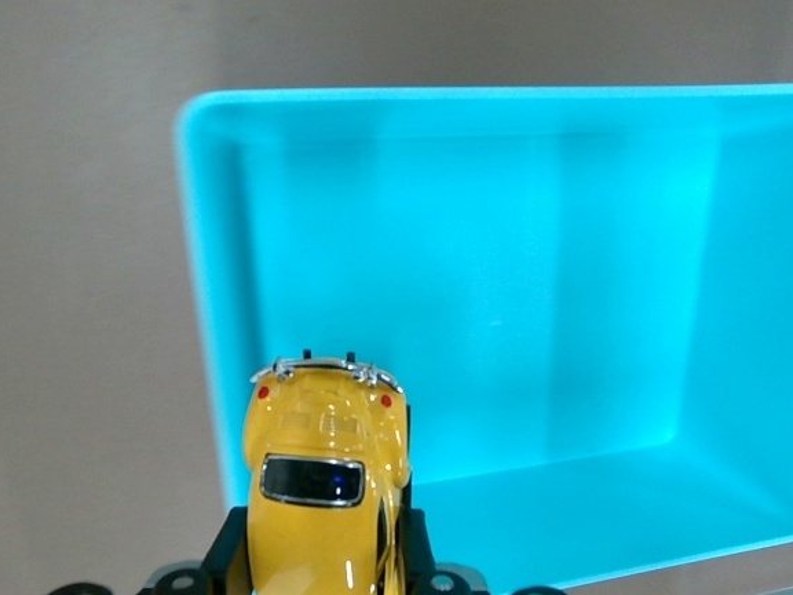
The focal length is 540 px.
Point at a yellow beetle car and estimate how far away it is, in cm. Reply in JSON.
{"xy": [325, 423], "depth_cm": 13.4}
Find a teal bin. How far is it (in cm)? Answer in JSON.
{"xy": [565, 262], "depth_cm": 32.3}
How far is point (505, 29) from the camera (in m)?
0.274
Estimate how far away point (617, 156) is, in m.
0.306
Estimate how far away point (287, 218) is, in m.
0.284
